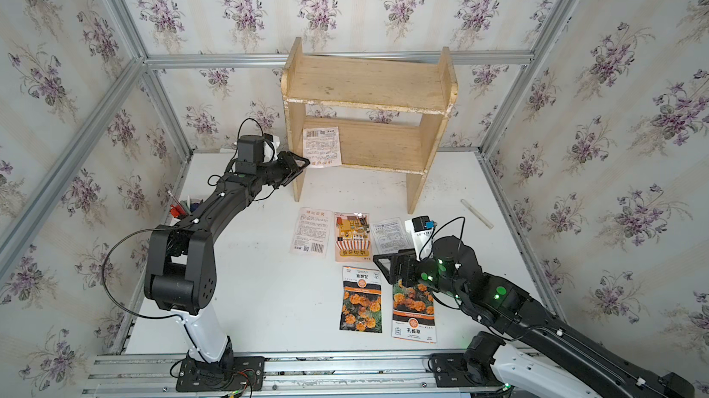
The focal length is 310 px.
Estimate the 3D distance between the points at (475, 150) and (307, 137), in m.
0.729
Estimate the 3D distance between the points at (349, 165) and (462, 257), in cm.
43.8
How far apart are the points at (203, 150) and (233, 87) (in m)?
0.326
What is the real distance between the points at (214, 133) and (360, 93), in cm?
68.2
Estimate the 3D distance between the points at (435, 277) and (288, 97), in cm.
51.5
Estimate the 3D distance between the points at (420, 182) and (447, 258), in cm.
39.4
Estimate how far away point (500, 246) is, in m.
0.970
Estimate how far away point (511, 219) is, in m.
1.088
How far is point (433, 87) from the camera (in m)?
0.779
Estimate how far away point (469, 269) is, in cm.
55.1
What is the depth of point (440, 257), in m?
0.562
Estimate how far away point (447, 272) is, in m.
0.573
